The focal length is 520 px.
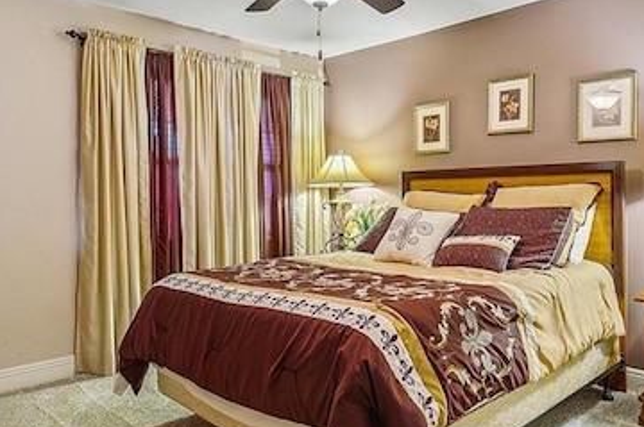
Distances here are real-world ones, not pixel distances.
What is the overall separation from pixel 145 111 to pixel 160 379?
1.93 m

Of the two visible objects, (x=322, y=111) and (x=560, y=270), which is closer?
(x=560, y=270)

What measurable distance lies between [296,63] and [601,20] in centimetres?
263

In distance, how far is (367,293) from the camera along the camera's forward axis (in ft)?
7.04

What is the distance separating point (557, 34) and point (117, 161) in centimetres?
312

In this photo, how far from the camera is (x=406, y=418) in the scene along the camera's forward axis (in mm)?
1589

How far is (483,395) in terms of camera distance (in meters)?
1.91

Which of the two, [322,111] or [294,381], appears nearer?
[294,381]

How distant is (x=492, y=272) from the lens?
2.70 meters

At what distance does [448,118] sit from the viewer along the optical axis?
4.10 m

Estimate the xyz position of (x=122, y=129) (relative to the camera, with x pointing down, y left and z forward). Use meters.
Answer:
(-0.59, 1.38, 3.67)

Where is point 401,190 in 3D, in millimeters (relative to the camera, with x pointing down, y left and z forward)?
(-200, -684, 4416)

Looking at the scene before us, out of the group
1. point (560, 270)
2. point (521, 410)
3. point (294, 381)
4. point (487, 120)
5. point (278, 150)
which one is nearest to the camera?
point (294, 381)

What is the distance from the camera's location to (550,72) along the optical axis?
3486mm

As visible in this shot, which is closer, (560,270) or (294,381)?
(294,381)

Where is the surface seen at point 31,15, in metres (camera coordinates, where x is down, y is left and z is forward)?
(-1.27, 1.85, 3.38)

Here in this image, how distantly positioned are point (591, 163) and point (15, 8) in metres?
3.74

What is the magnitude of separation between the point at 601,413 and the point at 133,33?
3876mm

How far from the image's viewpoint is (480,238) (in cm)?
294

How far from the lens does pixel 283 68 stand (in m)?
4.81

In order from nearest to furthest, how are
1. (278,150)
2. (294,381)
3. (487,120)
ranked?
(294,381), (487,120), (278,150)

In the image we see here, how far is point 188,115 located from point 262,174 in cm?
85

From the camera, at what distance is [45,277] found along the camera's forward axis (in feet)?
11.5
